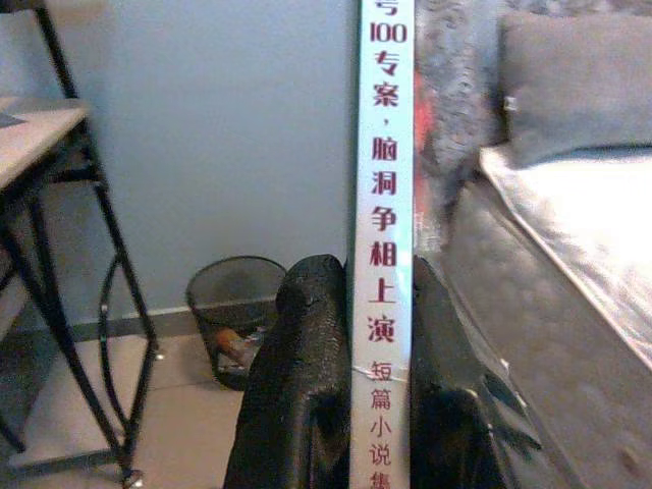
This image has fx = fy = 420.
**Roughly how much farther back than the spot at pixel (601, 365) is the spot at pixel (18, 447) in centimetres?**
28.4 cm.

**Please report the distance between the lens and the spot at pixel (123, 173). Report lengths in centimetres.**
88.1 cm.

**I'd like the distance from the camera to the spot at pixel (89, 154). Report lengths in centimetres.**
79.2 cm.

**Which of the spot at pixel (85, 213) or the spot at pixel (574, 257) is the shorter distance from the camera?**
The spot at pixel (574, 257).

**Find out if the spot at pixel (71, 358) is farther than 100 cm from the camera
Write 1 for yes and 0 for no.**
0

